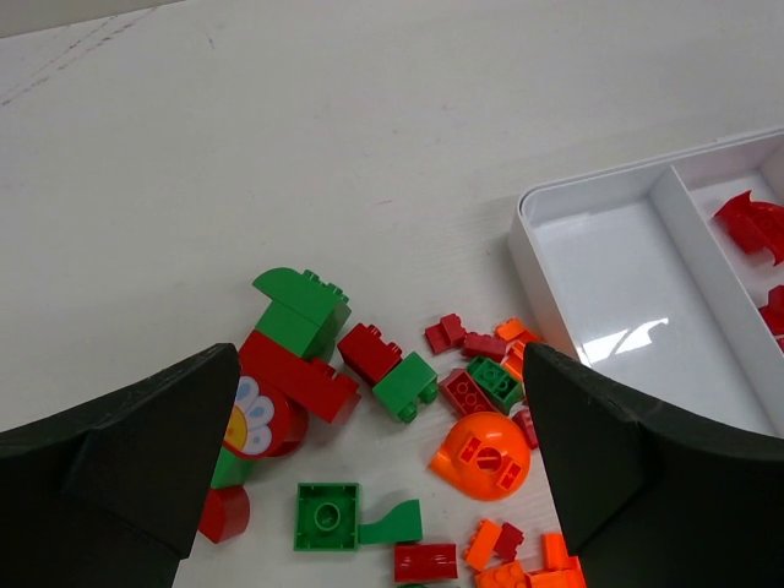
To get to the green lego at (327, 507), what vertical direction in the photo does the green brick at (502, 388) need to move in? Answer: down
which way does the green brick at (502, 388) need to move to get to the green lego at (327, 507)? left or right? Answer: left
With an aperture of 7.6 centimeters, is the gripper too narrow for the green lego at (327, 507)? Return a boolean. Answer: False
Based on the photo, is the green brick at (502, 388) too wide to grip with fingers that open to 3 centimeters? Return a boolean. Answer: False
